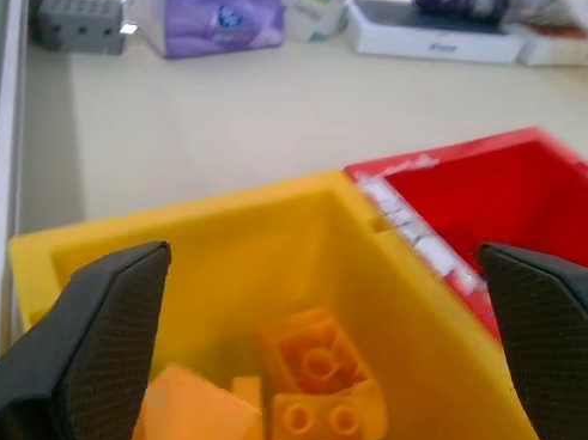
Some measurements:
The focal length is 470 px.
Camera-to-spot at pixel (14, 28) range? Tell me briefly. The depth is 25.7cm.
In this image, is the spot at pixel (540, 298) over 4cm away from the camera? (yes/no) yes
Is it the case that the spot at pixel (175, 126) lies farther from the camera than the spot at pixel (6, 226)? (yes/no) yes
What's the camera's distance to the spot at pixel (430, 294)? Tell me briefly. 15.2cm, roughly.
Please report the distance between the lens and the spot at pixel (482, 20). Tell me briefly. About 50.2cm.
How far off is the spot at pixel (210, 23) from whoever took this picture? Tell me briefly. 38.9cm or so.
